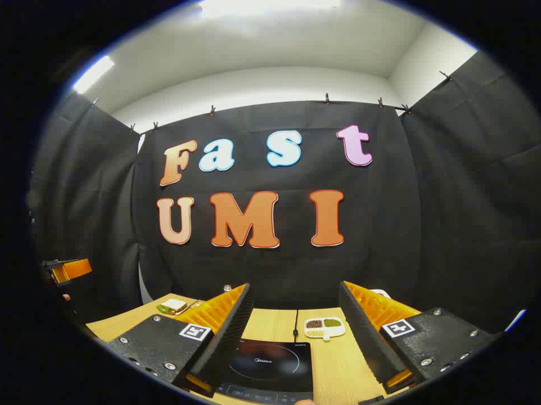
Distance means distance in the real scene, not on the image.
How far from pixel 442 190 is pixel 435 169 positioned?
0.137m

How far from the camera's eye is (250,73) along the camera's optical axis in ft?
3.902

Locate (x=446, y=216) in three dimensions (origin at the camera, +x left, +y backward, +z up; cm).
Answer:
(-80.3, -52.4, -6.6)

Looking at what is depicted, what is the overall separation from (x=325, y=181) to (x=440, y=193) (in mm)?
607

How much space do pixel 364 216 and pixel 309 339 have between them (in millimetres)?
658

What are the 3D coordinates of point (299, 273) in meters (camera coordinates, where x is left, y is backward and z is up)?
(-0.130, -0.782, -0.379)

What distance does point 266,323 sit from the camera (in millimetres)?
581

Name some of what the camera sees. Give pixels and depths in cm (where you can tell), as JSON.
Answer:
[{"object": "small plate", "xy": [173, 306], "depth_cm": 61.9}, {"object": "light wooden table", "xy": [336, 360]}, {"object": "cooktop", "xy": [269, 365]}]

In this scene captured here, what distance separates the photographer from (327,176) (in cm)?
83.0

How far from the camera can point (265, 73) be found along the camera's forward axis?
3.800 feet

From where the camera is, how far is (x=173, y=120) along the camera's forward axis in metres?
1.196

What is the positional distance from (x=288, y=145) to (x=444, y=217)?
0.896 metres

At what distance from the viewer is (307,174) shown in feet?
2.766

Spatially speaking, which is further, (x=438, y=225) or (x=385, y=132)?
(x=385, y=132)

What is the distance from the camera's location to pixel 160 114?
128.3cm

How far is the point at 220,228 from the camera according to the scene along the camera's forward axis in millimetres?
871

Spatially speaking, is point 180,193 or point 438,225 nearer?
point 438,225

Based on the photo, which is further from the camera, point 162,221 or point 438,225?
point 162,221
